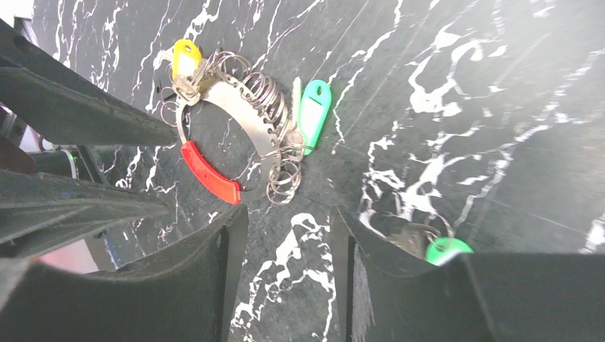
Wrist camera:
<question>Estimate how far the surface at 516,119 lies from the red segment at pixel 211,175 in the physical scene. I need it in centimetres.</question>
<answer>20.8 centimeters</answer>
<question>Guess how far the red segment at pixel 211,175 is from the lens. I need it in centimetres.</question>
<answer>25.3 centimeters</answer>
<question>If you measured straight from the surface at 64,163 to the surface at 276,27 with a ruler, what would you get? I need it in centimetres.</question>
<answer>36.9 centimeters</answer>
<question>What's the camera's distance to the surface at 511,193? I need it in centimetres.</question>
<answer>13.9 centimeters</answer>
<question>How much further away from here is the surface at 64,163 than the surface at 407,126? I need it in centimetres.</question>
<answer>24.3 centimeters</answer>
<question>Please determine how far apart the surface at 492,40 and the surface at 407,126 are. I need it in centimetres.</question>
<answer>5.3 centimeters</answer>
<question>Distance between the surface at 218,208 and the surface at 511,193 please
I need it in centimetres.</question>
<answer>20.8 centimeters</answer>
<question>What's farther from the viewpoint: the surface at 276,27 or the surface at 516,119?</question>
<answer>the surface at 276,27</answer>
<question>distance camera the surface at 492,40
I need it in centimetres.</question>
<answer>13.8 centimeters</answer>
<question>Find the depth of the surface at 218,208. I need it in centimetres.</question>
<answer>26.2 centimeters</answer>
